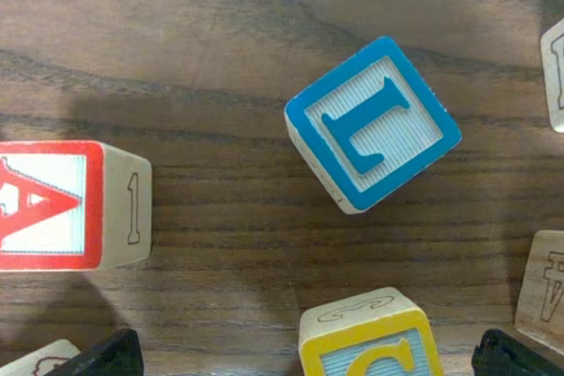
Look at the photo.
Please report the distance between the fingertips and the cube.
A: 97 mm
B: 46 mm
C: 141 mm
D: 67 mm
D
